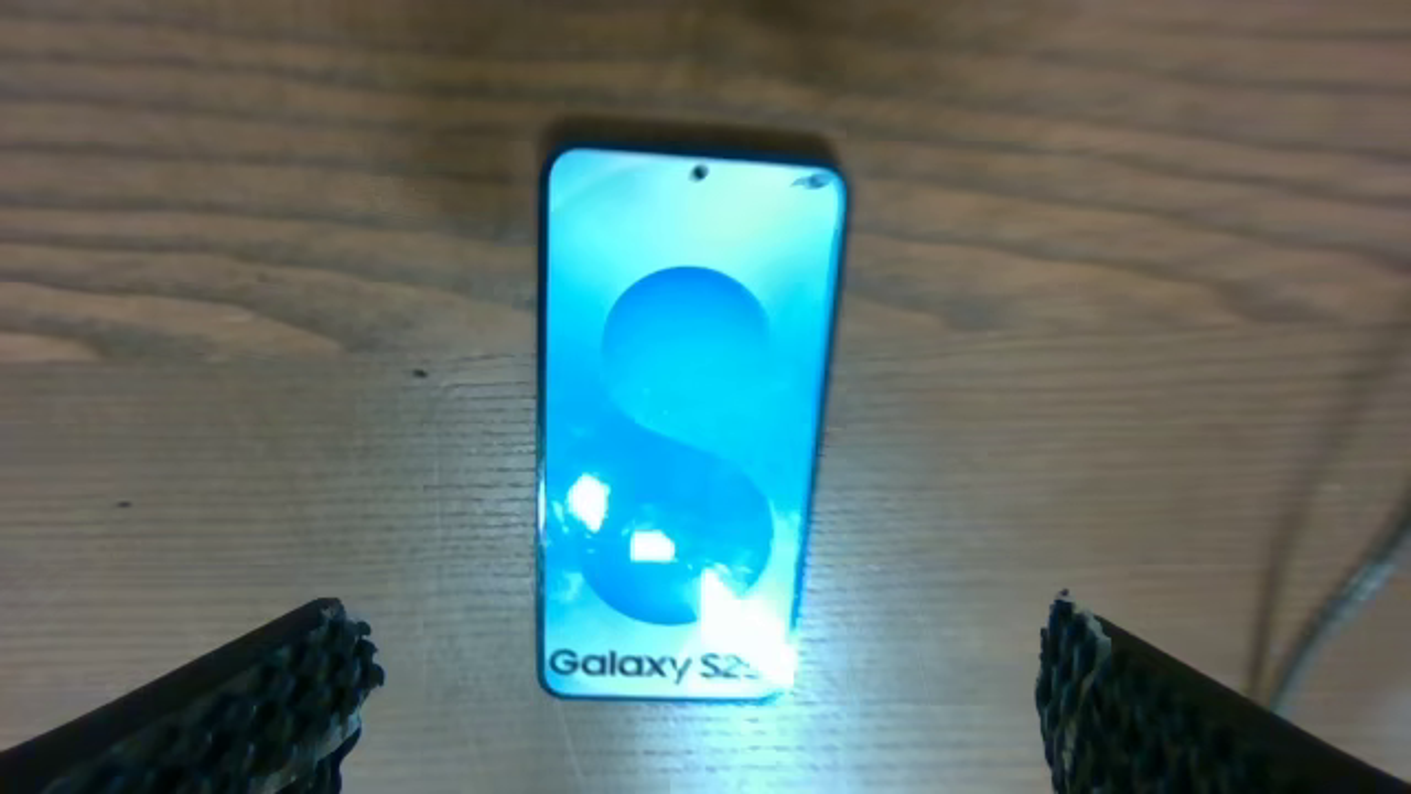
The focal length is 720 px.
Q: Is the breadth of the phone smaller than 13 centimetres?
A. Yes
B. No
A: A. Yes
Q: length the phone please
A. 27 centimetres
B. 15 centimetres
A: B. 15 centimetres
Q: How far does the camera sit from the phone?
A. 9 centimetres
B. 17 centimetres
A: B. 17 centimetres
